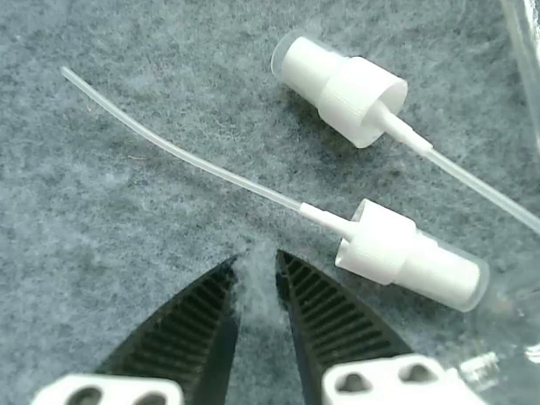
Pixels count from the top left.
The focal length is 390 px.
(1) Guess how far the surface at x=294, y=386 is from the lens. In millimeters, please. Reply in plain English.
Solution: From the viewpoint of this photo, the surface at x=294, y=386 is 134 millimeters away.
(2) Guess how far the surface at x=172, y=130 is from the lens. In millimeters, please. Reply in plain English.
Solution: From the viewpoint of this photo, the surface at x=172, y=130 is 144 millimeters away.
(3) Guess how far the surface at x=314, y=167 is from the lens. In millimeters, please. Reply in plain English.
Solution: From the viewpoint of this photo, the surface at x=314, y=167 is 140 millimeters away.
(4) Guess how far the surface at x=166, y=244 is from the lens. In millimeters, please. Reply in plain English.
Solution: From the viewpoint of this photo, the surface at x=166, y=244 is 141 millimeters away.
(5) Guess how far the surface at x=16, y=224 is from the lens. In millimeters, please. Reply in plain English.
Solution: From the viewpoint of this photo, the surface at x=16, y=224 is 145 millimeters away.
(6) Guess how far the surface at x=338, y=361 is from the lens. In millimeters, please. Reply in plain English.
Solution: From the viewpoint of this photo, the surface at x=338, y=361 is 83 millimeters away.
